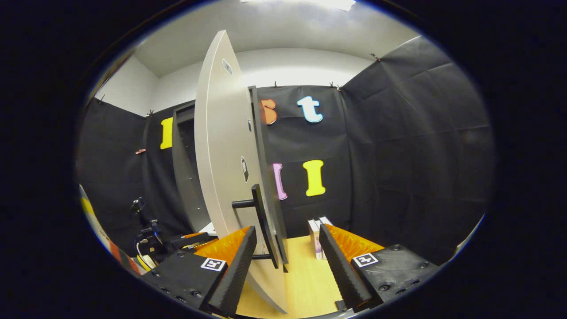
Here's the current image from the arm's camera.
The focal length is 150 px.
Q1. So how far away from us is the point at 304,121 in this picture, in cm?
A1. Looks like 104.3 centimeters.

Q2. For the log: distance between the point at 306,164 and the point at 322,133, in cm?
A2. The distance is about 30.2 centimeters.

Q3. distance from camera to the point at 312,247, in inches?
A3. The depth is 24.7 inches.

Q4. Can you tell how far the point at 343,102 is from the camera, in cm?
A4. Close to 108.1 centimeters.

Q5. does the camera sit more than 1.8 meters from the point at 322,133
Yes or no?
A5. no

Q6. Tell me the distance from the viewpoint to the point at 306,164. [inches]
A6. About 39.9 inches.

